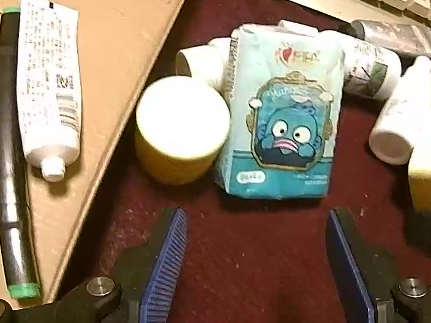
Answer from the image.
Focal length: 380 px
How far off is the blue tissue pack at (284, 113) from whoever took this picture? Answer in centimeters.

16.8 cm.

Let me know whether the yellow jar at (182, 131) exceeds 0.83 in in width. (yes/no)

Yes.

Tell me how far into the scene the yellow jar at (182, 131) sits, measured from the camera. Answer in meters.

0.150 m.

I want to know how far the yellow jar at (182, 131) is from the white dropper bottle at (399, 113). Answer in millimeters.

125 mm.

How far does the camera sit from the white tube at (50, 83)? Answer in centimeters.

15.4 cm.

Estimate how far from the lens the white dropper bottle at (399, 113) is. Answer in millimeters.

206 mm.

